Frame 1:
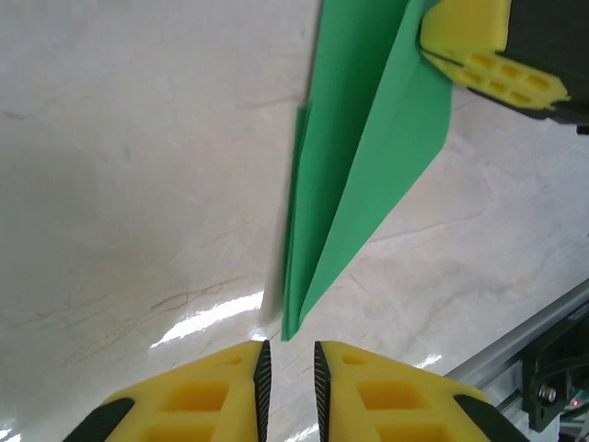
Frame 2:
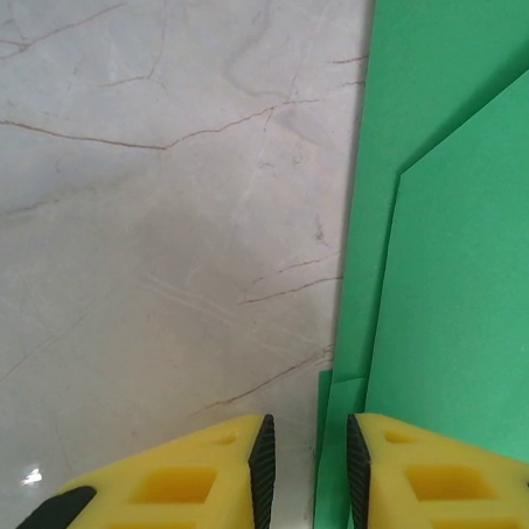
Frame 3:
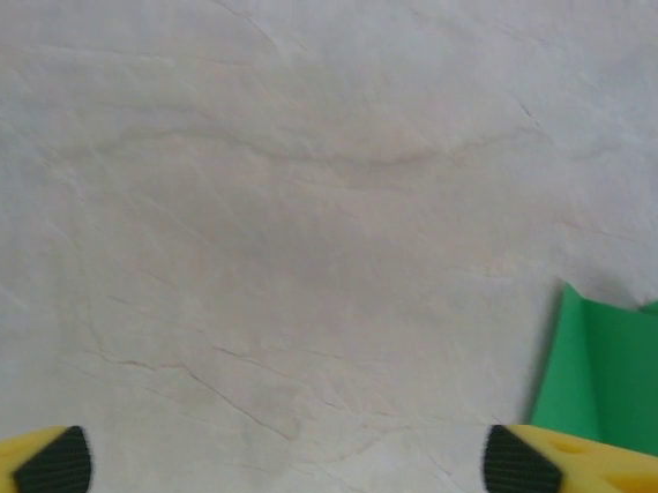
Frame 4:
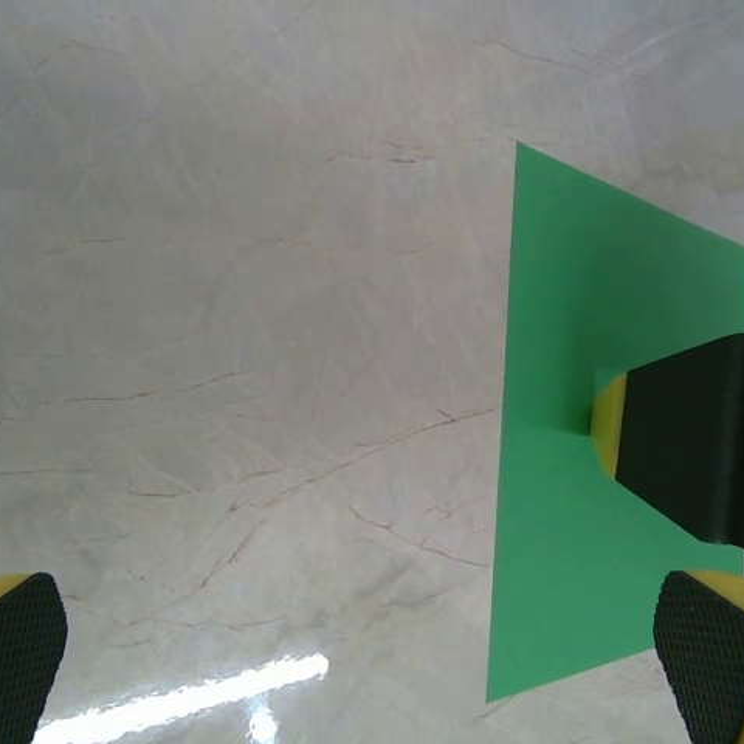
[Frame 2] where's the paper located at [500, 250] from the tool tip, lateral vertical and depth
Right: 3.9 cm, then up: 3.4 cm, then forward: 1.7 cm
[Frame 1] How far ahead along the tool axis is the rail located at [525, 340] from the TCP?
14.0 cm
